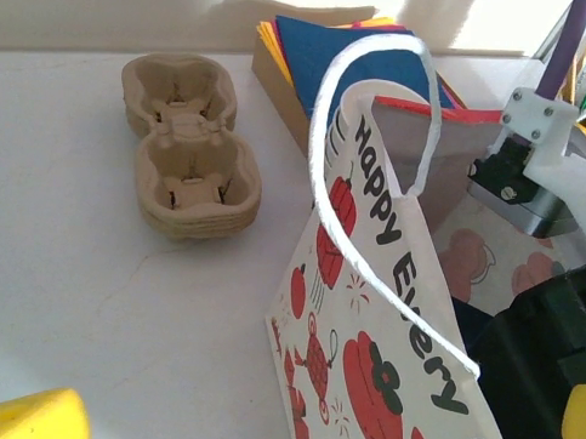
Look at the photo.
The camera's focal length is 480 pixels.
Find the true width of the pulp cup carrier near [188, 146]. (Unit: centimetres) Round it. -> 9 cm
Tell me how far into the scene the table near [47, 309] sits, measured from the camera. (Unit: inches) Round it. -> 15 in
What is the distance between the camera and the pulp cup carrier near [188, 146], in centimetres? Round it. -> 44 cm
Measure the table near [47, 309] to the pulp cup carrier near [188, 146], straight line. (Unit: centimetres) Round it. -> 18 cm
